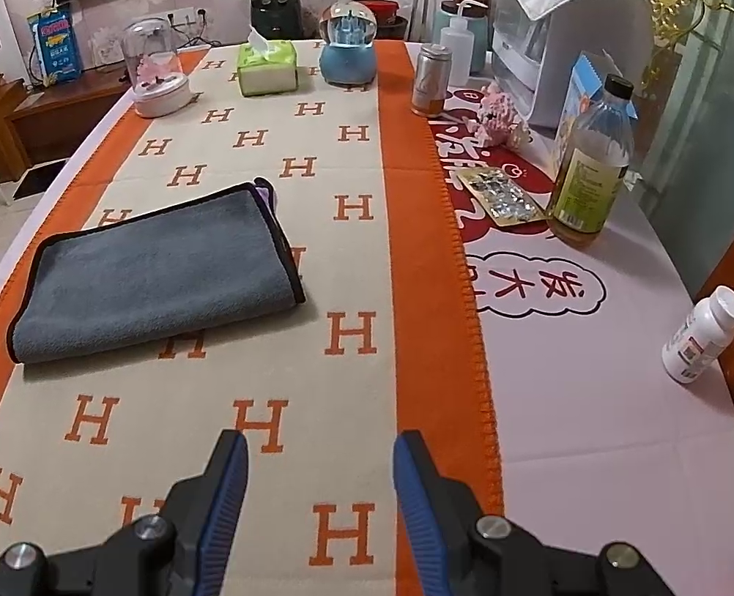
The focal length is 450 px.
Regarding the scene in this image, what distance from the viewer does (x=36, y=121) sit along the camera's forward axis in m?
1.772

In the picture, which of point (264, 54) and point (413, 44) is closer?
point (264, 54)

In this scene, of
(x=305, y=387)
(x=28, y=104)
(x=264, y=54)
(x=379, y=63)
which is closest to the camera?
(x=305, y=387)

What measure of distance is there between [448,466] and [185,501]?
0.881ft

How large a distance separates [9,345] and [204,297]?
0.676 ft

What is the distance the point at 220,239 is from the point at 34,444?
0.918 ft

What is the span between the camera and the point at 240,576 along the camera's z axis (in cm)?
25.6

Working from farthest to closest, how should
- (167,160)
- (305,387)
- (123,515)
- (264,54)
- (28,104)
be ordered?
(28,104) > (264,54) > (167,160) > (305,387) > (123,515)

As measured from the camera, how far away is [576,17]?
0.498m

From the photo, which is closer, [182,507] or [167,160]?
[182,507]

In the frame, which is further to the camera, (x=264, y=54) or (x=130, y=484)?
(x=264, y=54)

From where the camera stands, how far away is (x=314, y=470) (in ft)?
1.027

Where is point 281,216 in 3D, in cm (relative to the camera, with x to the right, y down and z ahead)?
(-9.5, -9.3, 49.5)

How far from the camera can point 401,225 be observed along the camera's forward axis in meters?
0.491

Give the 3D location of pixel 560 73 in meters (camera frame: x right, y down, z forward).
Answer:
(0.300, -0.340, 0.574)

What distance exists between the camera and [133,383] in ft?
1.143

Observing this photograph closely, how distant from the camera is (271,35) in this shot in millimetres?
1733

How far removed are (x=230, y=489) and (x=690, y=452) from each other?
0.426 meters

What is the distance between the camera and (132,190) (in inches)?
20.83

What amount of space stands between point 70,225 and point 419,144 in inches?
19.25

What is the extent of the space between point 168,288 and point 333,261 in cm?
16.6

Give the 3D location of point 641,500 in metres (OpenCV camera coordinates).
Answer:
(0.238, 0.164, 0.300)

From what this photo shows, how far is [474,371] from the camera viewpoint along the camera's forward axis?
0.375 metres
